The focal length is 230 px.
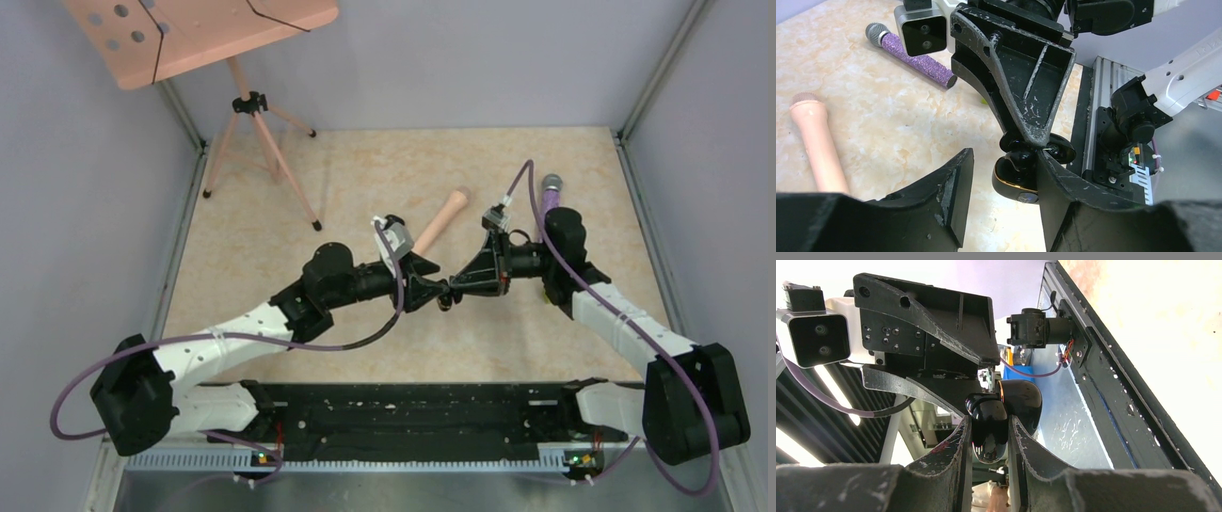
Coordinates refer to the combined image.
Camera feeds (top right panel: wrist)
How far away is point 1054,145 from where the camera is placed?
0.505 feet

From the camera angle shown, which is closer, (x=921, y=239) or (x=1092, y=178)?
(x=921, y=239)

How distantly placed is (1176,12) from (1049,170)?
2.096ft

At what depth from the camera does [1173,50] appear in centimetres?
59.1

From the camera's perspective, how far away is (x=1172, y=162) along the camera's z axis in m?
0.48

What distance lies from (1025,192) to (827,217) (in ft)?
0.41

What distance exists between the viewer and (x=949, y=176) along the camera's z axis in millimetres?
97

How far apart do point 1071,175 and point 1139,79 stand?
34.1 centimetres

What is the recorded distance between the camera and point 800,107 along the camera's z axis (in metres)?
0.35

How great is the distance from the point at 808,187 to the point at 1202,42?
58.6 cm

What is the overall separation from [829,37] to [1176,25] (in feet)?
2.72

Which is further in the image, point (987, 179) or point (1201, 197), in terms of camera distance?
point (1201, 197)

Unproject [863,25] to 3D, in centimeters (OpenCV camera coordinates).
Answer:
(-35.1, -25.4, 56.7)

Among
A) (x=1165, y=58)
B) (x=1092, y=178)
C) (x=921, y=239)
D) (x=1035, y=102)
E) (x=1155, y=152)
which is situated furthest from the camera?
(x=1165, y=58)

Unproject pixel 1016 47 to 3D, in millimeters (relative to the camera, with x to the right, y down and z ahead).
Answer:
(11, -61, 177)

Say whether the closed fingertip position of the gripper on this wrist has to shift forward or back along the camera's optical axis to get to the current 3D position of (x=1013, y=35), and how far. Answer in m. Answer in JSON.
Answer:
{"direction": "forward", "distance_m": 0.022}

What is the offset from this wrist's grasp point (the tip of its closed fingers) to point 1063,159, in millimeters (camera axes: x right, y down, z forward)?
(42, 4, 8)

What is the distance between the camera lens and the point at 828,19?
1.820 feet

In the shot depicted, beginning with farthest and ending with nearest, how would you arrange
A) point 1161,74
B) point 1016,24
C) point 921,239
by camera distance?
point 1161,74, point 1016,24, point 921,239

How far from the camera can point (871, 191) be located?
0.34m

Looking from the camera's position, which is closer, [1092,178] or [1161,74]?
[1161,74]

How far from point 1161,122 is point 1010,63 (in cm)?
31.3

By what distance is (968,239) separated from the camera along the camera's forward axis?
326 millimetres

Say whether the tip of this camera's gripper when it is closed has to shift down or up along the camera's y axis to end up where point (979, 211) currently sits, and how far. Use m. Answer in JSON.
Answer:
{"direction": "down", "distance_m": 0.114}

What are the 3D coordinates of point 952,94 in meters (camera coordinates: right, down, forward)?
(-0.106, -0.066, 0.483)

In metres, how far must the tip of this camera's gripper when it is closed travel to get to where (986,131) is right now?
0.29

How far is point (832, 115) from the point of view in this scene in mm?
402
